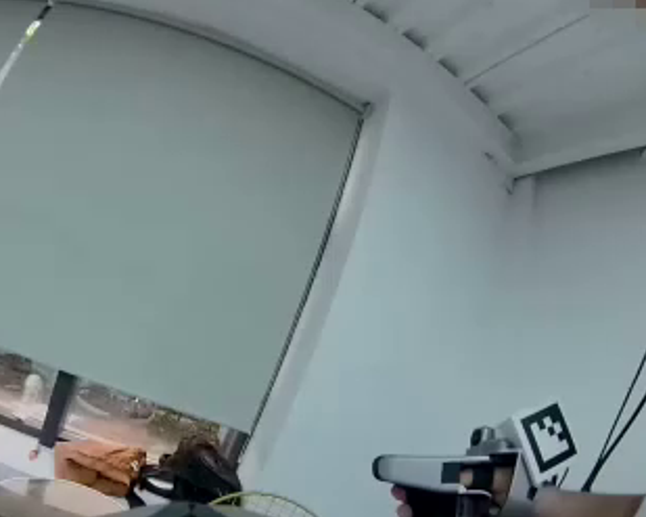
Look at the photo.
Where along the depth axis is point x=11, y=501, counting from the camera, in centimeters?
46.8 centimeters
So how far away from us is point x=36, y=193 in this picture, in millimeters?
995 millimeters
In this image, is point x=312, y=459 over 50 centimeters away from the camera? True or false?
True
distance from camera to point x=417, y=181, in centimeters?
159.3 centimeters
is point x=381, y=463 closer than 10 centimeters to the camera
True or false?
False
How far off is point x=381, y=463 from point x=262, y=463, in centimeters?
111.0 centimeters
